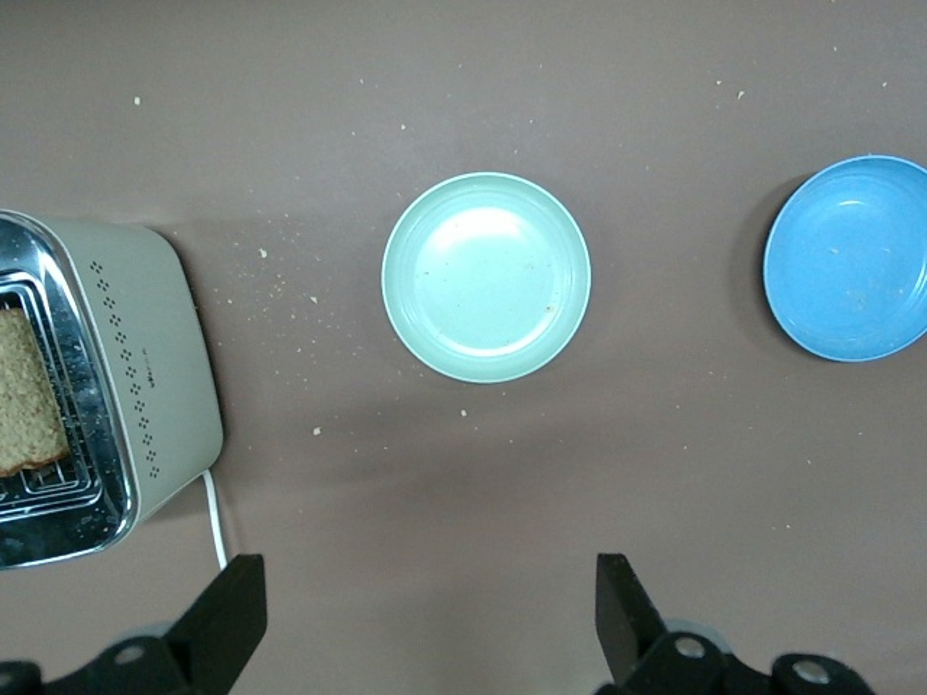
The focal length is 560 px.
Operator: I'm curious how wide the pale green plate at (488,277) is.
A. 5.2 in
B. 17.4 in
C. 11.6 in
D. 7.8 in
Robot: D.
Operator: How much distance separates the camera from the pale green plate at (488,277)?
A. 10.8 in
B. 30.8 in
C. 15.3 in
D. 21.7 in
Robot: D.
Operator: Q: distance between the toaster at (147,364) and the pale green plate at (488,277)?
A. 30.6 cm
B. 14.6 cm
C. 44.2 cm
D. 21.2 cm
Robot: A.
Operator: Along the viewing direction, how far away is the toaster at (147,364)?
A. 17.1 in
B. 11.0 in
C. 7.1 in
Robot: A.
